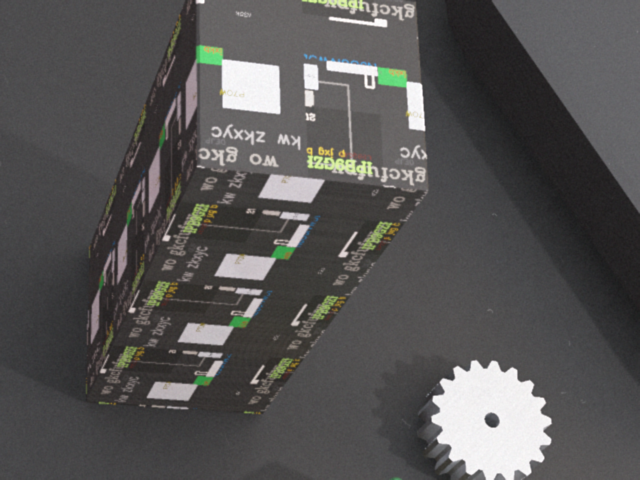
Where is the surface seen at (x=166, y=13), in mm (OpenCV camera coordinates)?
(-67, -99, 760)

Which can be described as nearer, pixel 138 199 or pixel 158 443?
pixel 138 199

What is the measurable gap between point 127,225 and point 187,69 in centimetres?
10.0

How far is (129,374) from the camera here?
2.122 ft

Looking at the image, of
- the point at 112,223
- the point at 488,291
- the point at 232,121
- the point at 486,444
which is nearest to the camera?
the point at 232,121

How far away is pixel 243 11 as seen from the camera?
0.527m

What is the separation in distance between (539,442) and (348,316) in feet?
0.309

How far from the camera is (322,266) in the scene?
56.6 cm

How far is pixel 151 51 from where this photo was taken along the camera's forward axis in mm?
750

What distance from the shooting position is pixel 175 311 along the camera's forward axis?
0.595m

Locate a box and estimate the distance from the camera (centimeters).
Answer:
(253, 198), 52.0 centimeters

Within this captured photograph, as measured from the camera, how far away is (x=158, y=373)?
25.47 inches

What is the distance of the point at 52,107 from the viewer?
72.4 cm

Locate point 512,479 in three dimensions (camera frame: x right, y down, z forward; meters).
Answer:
(0.077, 0.095, 0.690)

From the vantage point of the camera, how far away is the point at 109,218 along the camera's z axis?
0.656 metres

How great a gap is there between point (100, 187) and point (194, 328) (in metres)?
0.127

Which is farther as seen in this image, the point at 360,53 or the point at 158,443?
the point at 158,443

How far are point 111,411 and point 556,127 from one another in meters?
0.234
